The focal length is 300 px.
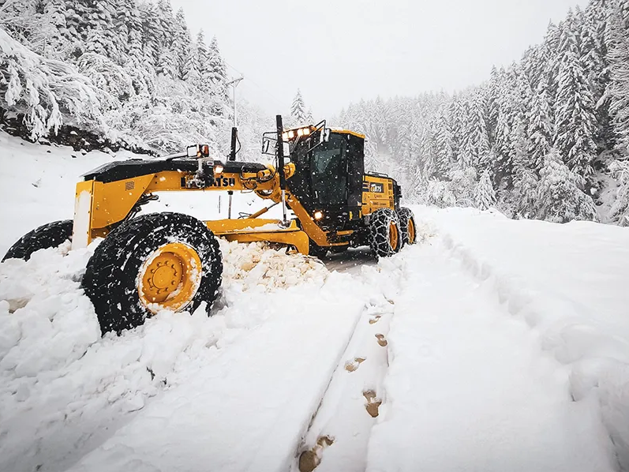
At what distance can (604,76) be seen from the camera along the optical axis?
76.4 feet

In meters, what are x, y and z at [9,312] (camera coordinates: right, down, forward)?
(-1.97, 0.49, 2.12)

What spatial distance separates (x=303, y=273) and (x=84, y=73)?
51.2 ft

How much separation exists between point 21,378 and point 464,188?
1386 inches

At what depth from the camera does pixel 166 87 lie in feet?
70.9

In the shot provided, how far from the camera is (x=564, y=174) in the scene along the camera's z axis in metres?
21.4

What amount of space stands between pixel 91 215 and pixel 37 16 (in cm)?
1856

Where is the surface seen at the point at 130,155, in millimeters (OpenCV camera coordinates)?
(-8698, -3834, 15218)

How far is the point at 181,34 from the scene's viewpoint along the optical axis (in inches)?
1031

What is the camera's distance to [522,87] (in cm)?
2874

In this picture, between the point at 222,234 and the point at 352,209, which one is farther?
the point at 352,209

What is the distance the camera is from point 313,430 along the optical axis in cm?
171

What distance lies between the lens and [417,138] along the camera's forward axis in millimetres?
54291

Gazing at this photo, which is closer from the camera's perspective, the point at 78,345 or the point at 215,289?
the point at 78,345

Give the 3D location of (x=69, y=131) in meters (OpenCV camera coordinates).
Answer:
(-9.48, -4.08, 12.58)

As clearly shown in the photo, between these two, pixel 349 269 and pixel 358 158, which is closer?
pixel 349 269

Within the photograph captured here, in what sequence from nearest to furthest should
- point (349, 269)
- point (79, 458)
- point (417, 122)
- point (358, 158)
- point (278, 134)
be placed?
point (79, 458)
point (278, 134)
point (349, 269)
point (358, 158)
point (417, 122)

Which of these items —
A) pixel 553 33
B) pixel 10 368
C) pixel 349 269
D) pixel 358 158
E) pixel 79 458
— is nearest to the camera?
pixel 79 458

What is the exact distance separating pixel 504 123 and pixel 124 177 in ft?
119

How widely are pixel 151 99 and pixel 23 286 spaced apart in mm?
18142

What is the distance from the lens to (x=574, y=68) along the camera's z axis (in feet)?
73.5

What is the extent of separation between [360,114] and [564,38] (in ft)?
189

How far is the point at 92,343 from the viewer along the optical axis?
221 centimetres
